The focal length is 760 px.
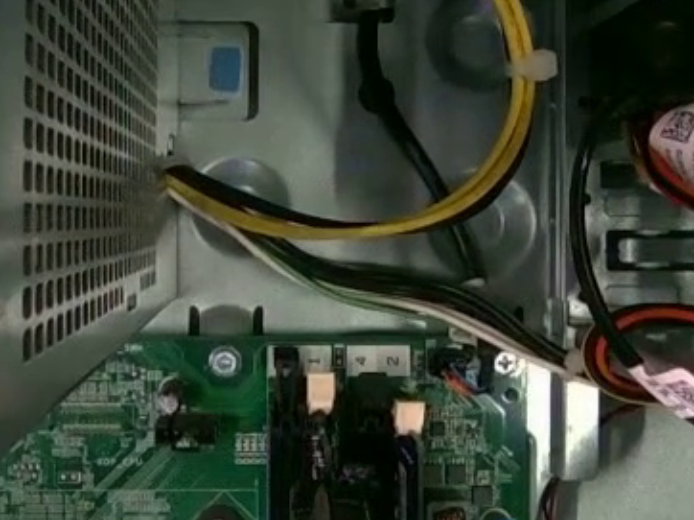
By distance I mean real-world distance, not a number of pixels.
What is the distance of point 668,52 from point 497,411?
0.320 ft

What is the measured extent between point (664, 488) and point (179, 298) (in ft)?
0.489

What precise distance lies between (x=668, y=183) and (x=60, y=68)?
0.384 feet

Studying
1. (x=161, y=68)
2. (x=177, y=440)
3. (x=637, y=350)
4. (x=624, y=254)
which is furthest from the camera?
(x=624, y=254)

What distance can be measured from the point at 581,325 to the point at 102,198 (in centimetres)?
14.0

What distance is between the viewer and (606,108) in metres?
0.160

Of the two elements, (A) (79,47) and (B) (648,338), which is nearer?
(A) (79,47)

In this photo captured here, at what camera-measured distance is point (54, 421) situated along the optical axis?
0.633 feet

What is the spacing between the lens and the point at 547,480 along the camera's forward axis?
0.219 meters

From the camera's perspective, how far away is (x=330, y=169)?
0.682 ft

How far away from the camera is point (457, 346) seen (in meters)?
0.203

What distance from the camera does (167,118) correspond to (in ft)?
0.595

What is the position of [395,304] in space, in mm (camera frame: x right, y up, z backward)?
(12, -11, -198)

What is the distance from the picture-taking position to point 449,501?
202 mm

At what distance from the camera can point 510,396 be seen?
0.206 metres

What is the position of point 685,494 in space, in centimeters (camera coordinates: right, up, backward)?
(9.7, -6.7, -23.0)

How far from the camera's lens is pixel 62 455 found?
0.194 metres

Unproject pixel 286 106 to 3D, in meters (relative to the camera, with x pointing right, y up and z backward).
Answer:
(-0.017, 0.042, -0.206)

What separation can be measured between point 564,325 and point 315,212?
2.89 inches

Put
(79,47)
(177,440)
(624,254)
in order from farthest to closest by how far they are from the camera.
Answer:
(624,254) → (177,440) → (79,47)

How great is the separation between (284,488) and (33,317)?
13.5 centimetres

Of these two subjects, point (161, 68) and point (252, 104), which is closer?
point (161, 68)

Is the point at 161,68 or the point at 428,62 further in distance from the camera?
the point at 428,62
